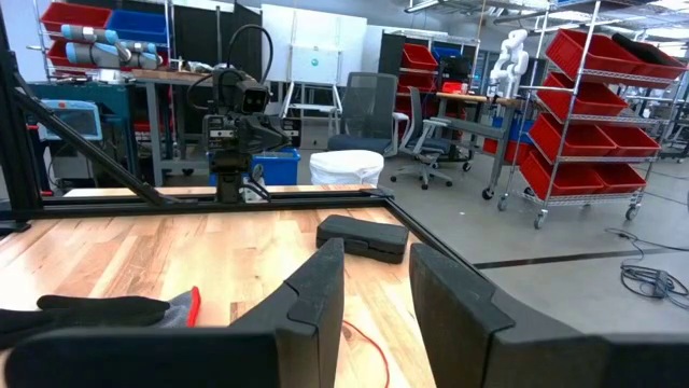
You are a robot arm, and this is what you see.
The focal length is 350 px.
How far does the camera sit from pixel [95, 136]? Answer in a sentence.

Measured from the camera, pixel [95, 136] is 206.4 cm away.

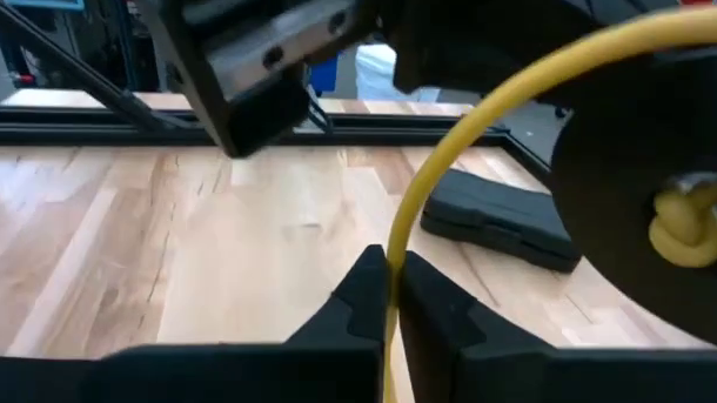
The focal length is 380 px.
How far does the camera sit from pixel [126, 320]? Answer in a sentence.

Measured from the camera, pixel [126, 320] is 26.8 cm away.

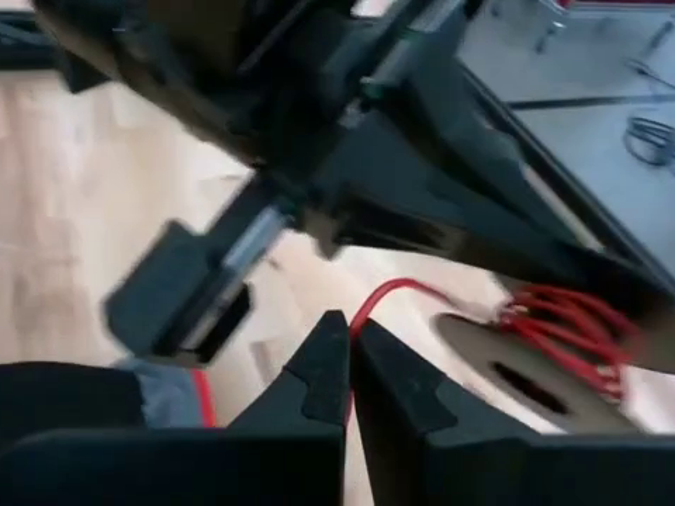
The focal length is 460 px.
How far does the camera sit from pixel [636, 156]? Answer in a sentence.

Measured from the camera, pixel [636, 156] is 218.5 cm away.

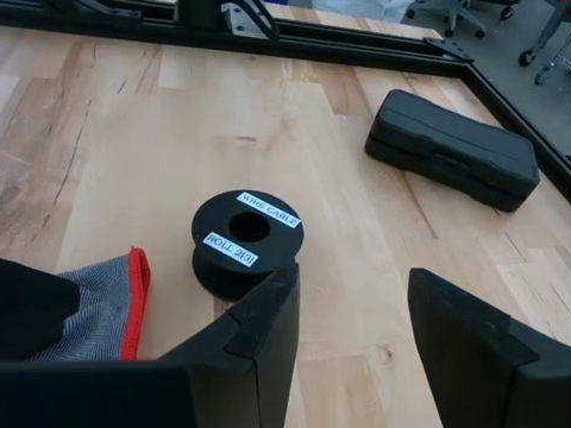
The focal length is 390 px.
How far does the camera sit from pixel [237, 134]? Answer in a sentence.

Measured from the camera, pixel [237, 134] is 35.8 cm away.

